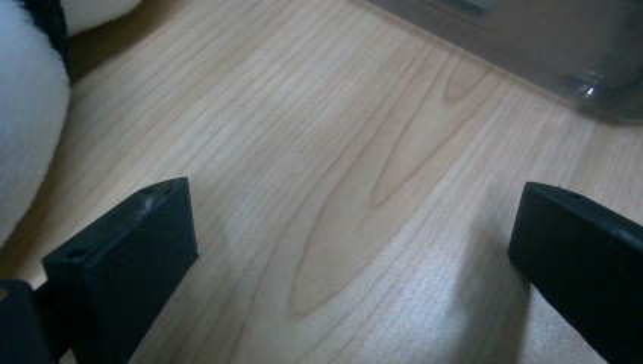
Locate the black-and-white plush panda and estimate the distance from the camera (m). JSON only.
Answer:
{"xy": [29, 114], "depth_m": 0.076}

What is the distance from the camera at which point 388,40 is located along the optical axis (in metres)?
0.132

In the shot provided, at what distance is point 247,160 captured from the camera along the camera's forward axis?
0.109 metres

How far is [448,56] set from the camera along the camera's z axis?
0.421ft

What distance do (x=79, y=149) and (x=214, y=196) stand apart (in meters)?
0.051

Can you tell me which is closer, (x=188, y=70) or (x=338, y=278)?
(x=338, y=278)

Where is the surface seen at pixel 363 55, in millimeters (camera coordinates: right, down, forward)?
(16, -50, 128)

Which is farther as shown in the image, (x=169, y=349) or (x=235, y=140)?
(x=235, y=140)

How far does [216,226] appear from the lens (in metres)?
0.099

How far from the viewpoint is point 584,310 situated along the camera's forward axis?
2.60 inches

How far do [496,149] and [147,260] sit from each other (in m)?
0.107

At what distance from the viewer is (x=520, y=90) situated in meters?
0.121

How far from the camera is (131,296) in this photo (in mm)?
62

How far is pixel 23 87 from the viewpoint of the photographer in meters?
0.074

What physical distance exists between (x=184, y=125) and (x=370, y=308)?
0.086 m

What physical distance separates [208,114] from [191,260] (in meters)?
0.052

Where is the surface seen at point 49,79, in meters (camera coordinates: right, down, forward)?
(-0.067, -0.025, 0.081)

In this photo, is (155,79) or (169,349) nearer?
(169,349)
